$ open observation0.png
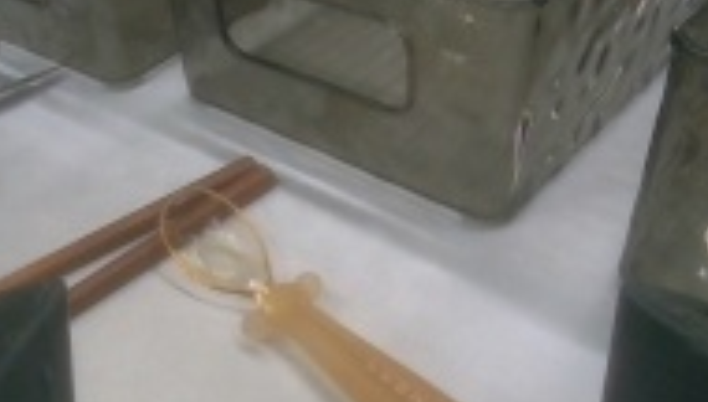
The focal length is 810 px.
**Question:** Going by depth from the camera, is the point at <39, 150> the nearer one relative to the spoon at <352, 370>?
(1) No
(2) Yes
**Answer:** 1

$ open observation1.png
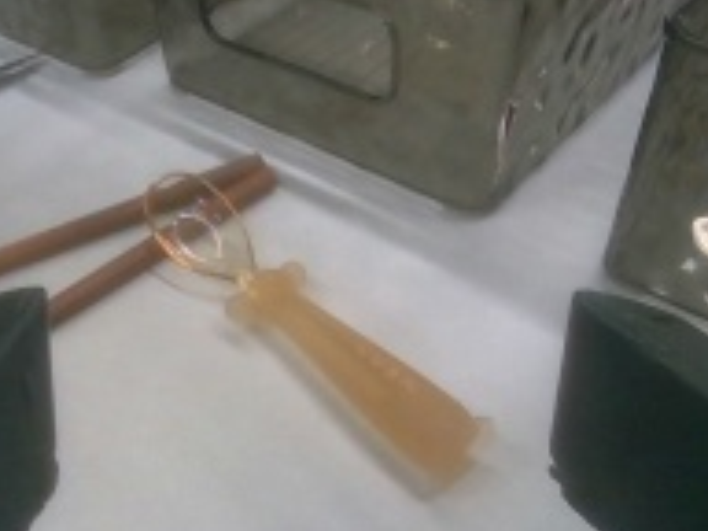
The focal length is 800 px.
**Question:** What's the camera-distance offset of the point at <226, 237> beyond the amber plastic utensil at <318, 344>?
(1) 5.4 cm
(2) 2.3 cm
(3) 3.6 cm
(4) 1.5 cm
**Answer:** 3

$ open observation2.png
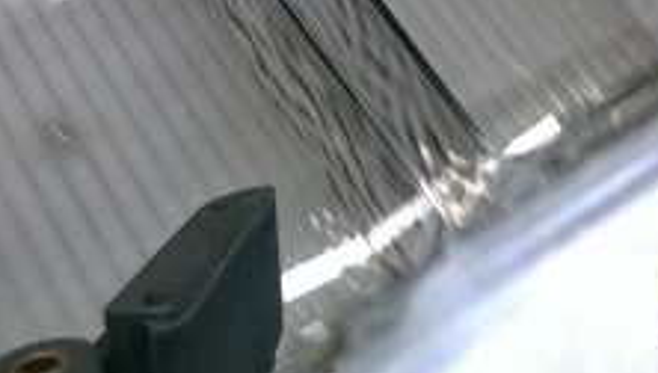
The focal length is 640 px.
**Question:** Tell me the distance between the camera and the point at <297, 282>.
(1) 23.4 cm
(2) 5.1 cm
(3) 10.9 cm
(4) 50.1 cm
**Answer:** 1

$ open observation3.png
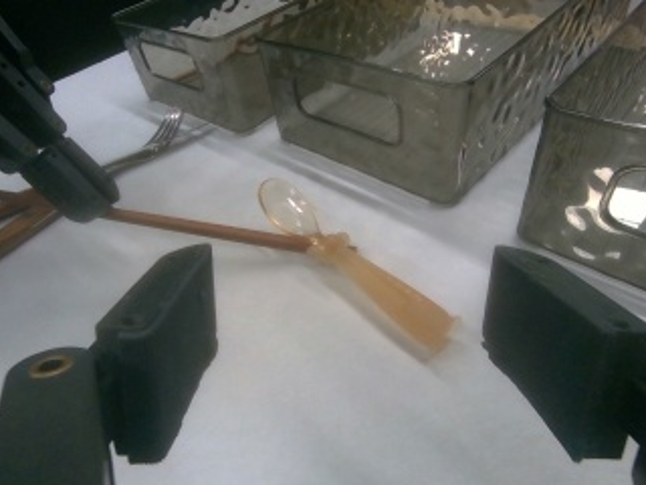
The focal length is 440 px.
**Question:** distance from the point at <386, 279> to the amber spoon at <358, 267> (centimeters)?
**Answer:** 1.7 cm.

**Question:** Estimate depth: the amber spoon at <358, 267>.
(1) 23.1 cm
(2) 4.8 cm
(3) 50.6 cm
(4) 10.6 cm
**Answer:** 1

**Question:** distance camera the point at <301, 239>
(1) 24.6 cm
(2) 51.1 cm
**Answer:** 1

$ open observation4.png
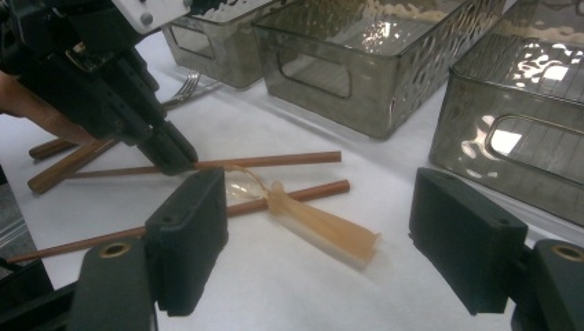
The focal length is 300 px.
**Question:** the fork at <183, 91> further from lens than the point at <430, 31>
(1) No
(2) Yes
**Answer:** 2

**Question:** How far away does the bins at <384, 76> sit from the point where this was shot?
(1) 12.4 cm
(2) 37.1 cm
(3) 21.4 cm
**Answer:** 3

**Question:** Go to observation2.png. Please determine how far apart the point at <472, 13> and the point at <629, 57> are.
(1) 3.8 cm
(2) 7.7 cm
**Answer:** 2

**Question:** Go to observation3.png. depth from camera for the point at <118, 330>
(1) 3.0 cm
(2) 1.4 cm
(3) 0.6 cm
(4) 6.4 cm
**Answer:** 4

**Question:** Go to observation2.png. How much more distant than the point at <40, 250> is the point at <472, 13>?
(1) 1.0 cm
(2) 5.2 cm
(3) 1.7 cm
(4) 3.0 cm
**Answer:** 2

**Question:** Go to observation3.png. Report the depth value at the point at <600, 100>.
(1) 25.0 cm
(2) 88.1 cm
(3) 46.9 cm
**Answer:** 1

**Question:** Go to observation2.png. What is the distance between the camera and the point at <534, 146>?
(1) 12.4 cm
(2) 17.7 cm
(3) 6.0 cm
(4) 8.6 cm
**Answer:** 2

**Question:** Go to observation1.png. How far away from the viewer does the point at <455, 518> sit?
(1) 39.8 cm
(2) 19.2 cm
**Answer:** 2

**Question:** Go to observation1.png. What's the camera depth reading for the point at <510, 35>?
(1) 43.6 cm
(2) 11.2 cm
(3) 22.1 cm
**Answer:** 3

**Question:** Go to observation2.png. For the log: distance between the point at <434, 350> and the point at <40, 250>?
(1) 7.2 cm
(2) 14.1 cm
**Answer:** 2

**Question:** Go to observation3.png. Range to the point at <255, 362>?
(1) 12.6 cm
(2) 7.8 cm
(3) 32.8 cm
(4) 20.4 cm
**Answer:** 4

